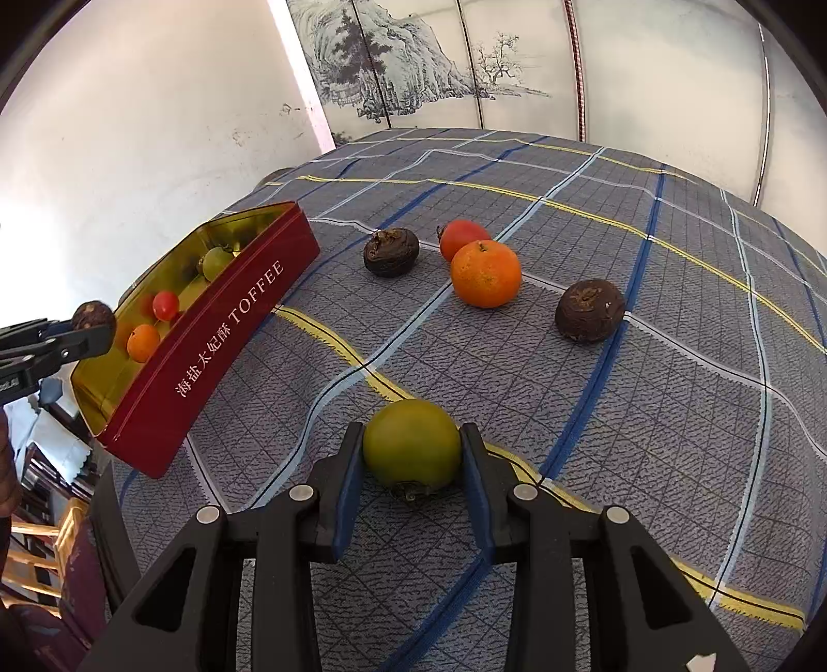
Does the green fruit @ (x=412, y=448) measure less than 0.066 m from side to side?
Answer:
Yes
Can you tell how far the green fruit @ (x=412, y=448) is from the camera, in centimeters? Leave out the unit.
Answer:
10.1
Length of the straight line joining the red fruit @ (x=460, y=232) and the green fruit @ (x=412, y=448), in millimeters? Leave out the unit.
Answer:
142
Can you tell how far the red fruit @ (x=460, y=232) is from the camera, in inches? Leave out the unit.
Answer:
7.4
